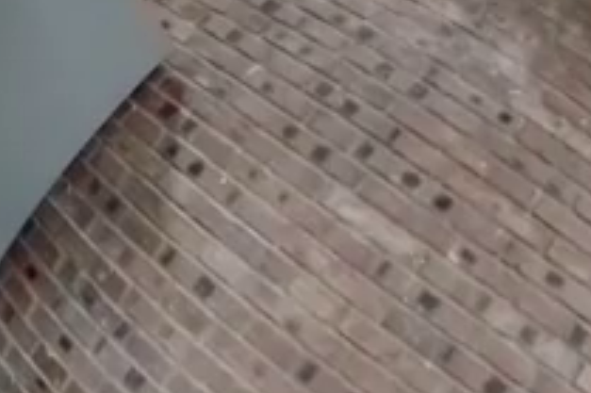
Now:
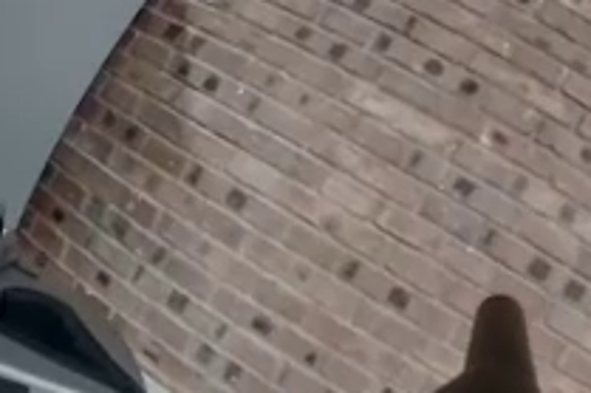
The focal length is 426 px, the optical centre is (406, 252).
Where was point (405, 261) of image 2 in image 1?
[362, 369]
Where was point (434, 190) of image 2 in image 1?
[398, 302]
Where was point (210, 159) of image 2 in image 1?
[184, 243]
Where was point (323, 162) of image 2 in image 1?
[293, 262]
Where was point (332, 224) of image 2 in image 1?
[294, 325]
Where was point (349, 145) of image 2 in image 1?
[320, 248]
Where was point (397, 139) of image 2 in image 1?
[367, 248]
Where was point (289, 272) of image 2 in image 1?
[246, 367]
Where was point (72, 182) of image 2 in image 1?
[49, 241]
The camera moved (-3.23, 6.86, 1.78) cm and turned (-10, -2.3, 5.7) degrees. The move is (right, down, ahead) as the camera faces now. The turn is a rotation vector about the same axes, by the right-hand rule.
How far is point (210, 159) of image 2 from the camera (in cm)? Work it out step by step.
Same point in image 1: (184, 243)
Lens distortion: too large to triangulate
Depth ~ 79.2 cm
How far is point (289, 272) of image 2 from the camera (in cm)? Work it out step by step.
Same point in image 1: (246, 367)
Lens distortion: too large to triangulate
Depth ~ 78.2 cm
